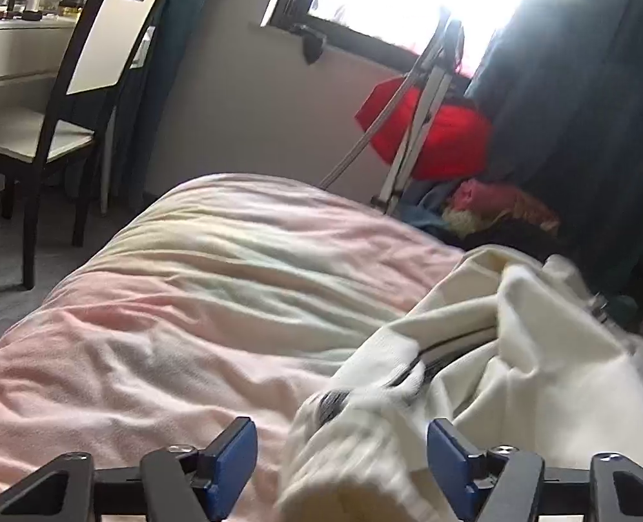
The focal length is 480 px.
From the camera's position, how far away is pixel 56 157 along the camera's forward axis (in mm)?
1205

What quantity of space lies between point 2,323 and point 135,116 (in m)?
0.985

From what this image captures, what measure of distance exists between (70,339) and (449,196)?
4.755 ft

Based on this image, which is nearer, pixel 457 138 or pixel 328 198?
pixel 328 198

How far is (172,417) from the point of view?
0.279m

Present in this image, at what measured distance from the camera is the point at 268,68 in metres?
1.720

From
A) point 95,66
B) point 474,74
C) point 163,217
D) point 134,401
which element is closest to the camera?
point 134,401

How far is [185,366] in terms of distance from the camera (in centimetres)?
33.6

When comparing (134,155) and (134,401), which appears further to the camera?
(134,155)

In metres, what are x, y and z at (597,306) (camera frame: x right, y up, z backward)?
(0.464, -0.068, -0.714)

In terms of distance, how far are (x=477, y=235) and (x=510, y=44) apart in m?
0.736

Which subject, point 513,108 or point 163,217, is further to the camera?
point 513,108

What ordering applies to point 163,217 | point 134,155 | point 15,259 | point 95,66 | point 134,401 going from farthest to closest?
point 134,155 > point 15,259 > point 95,66 > point 163,217 > point 134,401

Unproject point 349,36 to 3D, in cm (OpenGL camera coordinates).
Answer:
(9.7, 85.7, -168.8)

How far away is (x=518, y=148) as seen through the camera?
159.9 cm

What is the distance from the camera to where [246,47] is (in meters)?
1.704

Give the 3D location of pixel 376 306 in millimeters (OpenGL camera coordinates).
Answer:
(61, -51, -538)

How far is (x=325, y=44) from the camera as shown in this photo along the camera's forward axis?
166.8cm

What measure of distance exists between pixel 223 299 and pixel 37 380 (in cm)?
20.1

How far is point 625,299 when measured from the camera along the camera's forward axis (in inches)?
49.82

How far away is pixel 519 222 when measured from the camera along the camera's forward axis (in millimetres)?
1321

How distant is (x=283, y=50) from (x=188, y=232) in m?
1.383

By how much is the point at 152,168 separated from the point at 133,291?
1.653m
